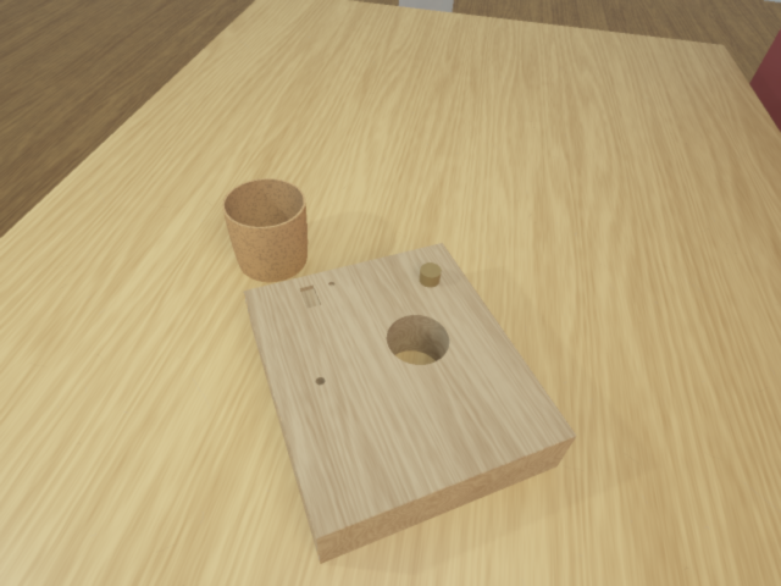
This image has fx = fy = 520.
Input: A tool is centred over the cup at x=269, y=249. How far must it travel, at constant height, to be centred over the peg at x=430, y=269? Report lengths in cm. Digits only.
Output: 15.0
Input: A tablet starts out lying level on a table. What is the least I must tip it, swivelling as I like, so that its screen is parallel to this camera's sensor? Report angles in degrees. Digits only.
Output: 43
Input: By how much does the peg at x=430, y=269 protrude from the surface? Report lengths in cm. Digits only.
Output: 1.1
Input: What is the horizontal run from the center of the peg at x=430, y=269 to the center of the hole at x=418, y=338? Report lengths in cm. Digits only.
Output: 6.0
